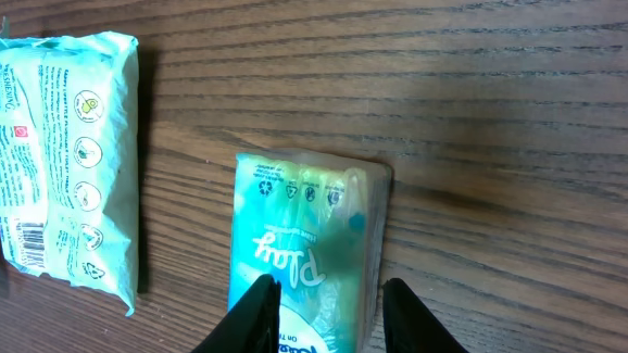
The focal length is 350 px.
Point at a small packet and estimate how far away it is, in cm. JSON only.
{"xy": [67, 190], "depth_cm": 15.2}
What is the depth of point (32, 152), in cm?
16.0
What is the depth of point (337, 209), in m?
0.11
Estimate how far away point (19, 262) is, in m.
0.18
